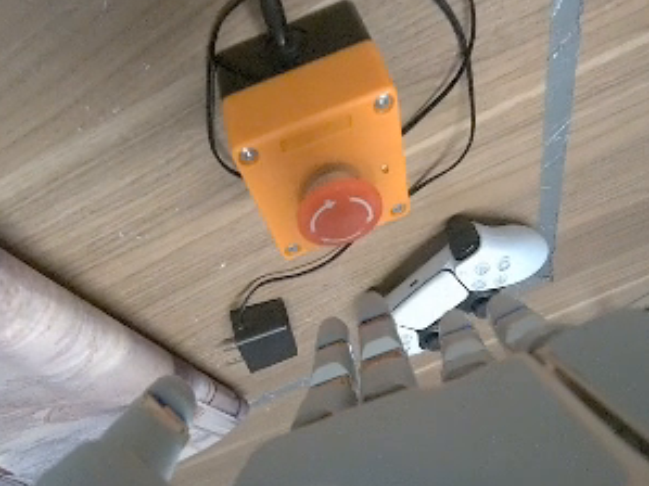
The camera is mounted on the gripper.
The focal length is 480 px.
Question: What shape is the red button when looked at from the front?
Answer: The red button is round.

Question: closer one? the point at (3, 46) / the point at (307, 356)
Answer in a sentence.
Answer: Of the point at (3, 46) and the point at (307, 356), the one in front from the camera's view is the point at (3, 46).

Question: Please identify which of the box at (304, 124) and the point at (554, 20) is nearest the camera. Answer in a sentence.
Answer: In the comparison between the box at (304, 124) and the point at (554, 20), the closer to the camera is the box at (304, 124).

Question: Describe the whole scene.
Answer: A grey robotic hand reaches over a wood-grain surface towards a white and black game controller. Nearby are an orange and black box with a red push button, a small black power adapter and some black cables. A strip of grey tape runs along the surface, and a pale, streaky patterned object lies at the left.

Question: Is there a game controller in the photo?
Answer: Yes, there is a game controller in the photo.

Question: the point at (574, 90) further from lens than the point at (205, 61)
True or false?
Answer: True.

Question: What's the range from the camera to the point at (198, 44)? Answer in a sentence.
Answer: The z-distance from the camera to the point at (198, 44) is 22.9 centimeters.

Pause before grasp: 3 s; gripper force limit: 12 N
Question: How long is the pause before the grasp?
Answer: The pause before the grasp is 3 s.

